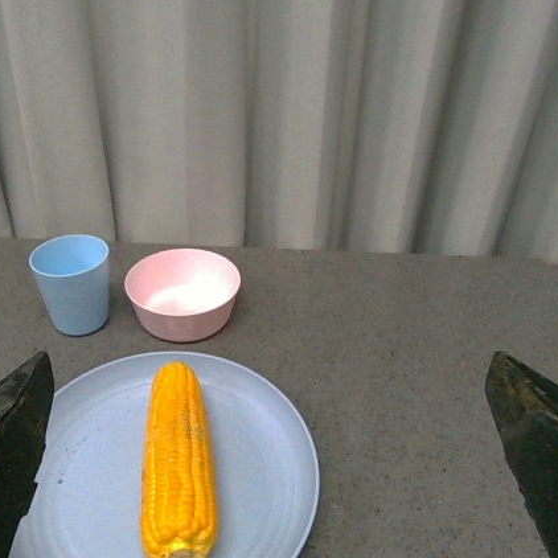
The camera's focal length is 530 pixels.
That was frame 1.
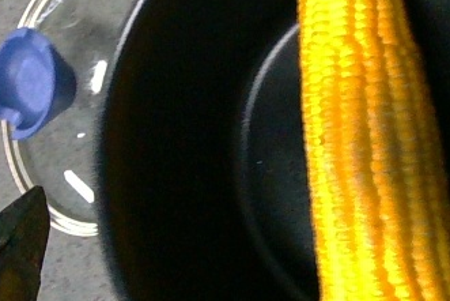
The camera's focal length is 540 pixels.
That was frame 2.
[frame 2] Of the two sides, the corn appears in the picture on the right.
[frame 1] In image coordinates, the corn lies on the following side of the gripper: left.
